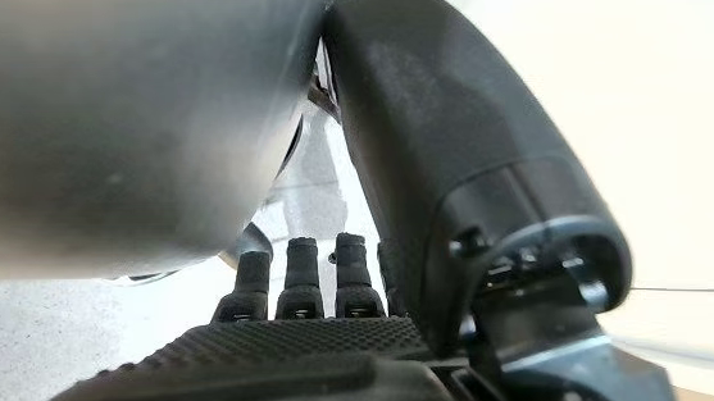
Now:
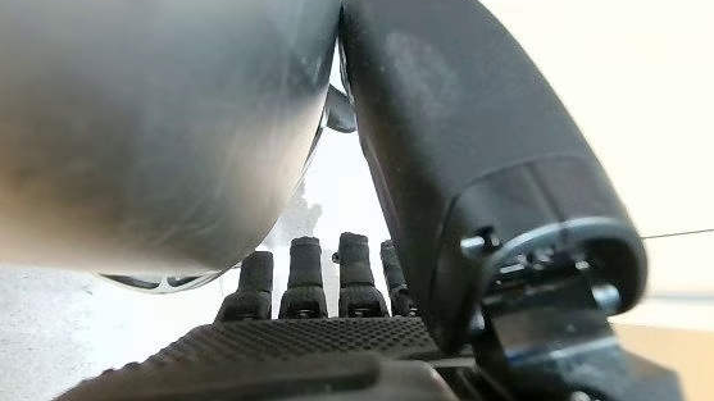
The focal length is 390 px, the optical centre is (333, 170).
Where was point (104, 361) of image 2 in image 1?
[126, 350]
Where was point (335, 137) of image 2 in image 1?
hidden
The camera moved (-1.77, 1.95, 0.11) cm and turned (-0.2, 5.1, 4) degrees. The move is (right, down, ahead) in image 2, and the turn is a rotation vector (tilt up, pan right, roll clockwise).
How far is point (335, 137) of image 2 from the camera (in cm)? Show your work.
Match in image 1: hidden, so can't triangulate
Estimated depth ≈ 77.8 cm
